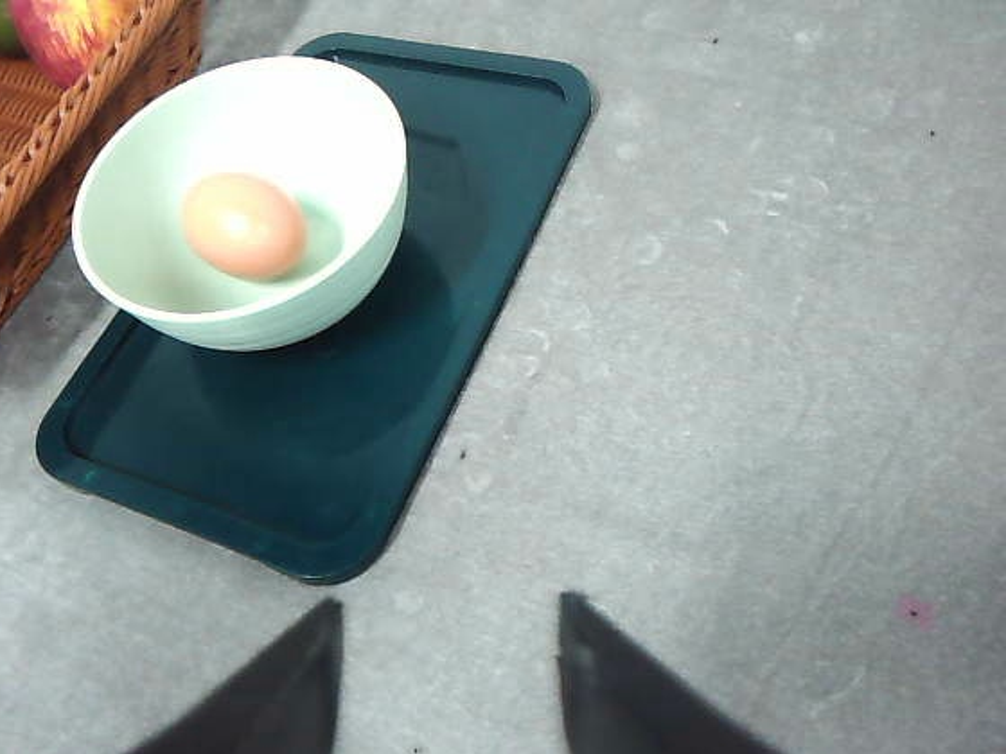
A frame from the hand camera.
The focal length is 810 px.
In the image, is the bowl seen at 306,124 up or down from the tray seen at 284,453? up
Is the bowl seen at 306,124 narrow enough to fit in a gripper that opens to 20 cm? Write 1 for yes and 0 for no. 1
